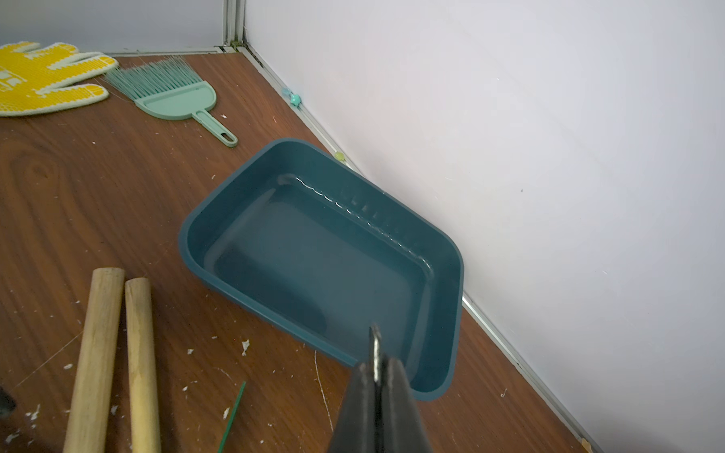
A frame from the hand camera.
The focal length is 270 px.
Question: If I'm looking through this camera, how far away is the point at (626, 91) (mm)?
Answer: 271

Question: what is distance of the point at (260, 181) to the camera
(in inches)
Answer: 15.9

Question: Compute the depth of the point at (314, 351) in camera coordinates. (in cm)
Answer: 35.1

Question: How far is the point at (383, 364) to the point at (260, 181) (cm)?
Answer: 37.0

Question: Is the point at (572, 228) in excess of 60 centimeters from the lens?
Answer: no

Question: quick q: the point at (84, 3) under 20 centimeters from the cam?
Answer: no

